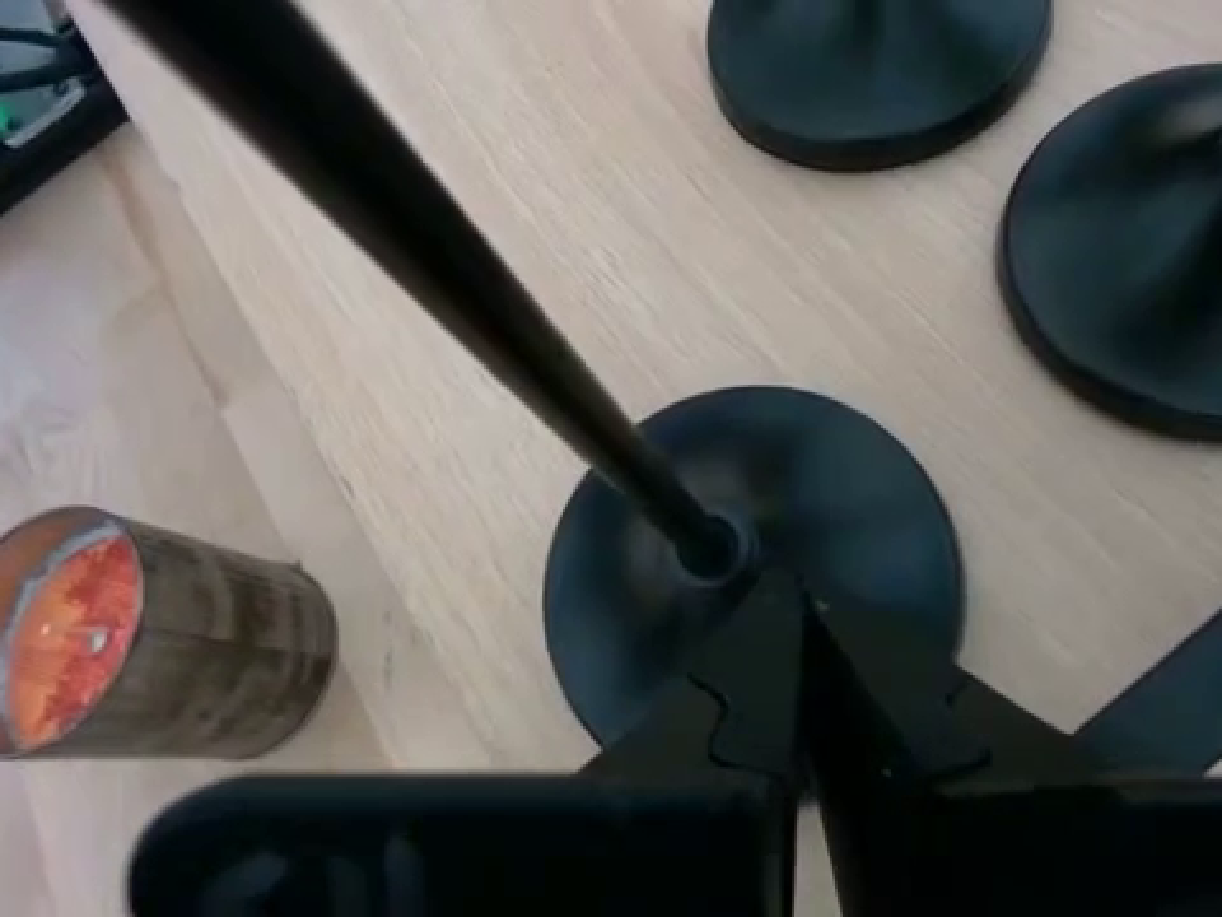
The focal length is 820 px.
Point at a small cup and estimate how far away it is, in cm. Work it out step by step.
Location: (138, 640)
Endpoints: (134, 523), (134, 755)
Apparent span = 755 - 523 = 232 px
True span ~ 7.2 cm
Depth = focal length * true span / apparent span = 820 * 7.2 / 232 = 25.4 cm
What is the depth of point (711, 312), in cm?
15.7
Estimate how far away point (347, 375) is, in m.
0.173
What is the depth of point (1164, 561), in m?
0.124
